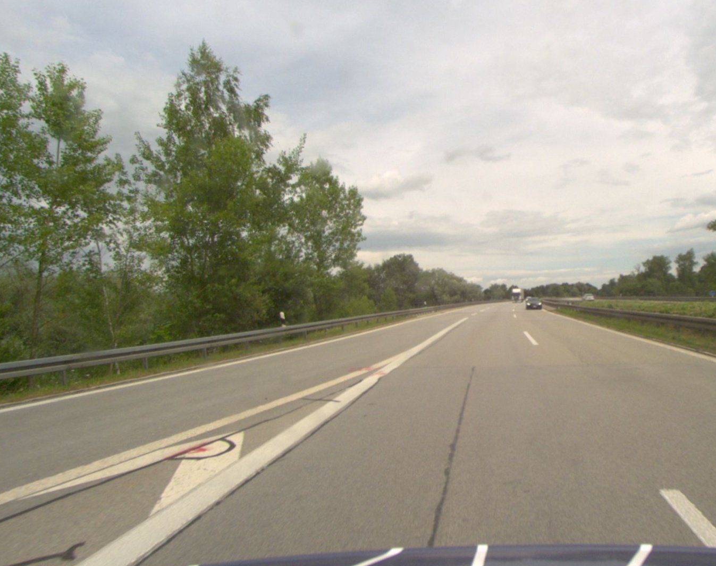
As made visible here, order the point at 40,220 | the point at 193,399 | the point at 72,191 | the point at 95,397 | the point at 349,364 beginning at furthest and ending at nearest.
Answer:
the point at 40,220
the point at 72,191
the point at 349,364
the point at 95,397
the point at 193,399

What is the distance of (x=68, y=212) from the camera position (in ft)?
54.7

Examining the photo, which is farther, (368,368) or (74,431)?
(368,368)

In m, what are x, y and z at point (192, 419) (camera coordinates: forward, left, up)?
(7.99, 2.29, -2.04)

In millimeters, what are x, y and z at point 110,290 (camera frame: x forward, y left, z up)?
(16981, 7008, -275)

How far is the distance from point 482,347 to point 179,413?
8737mm

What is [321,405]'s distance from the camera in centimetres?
812

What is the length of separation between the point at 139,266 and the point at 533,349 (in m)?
11.7

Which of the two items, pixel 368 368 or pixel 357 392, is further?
pixel 368 368

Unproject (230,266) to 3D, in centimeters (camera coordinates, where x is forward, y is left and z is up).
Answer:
(2198, 478, 61)

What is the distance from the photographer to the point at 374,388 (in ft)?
31.1

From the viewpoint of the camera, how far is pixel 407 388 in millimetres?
8815

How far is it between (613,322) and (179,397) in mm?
19012

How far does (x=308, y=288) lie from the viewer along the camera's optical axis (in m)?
24.7

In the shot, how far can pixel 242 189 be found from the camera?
1943cm

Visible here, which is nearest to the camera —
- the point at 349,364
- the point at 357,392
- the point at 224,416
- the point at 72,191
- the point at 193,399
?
the point at 224,416

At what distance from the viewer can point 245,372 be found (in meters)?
13.4

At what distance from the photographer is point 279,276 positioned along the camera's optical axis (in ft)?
74.3

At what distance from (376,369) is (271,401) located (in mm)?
3343

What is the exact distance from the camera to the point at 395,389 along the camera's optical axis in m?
8.83

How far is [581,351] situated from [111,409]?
10446 millimetres

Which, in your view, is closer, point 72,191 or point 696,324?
point 696,324

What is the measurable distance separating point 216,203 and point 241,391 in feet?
36.3
